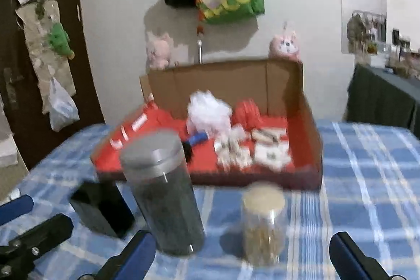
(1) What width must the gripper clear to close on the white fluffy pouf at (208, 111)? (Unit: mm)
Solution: approximately 89 mm
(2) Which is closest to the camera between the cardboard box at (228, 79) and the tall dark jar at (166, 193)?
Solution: the tall dark jar
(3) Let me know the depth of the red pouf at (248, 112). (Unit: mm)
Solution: approximately 427 mm
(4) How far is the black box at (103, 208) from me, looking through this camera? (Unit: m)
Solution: approximately 0.218 m
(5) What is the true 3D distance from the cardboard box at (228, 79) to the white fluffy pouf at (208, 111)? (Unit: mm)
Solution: approximately 99 mm
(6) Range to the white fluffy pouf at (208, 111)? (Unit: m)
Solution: approximately 0.429 m
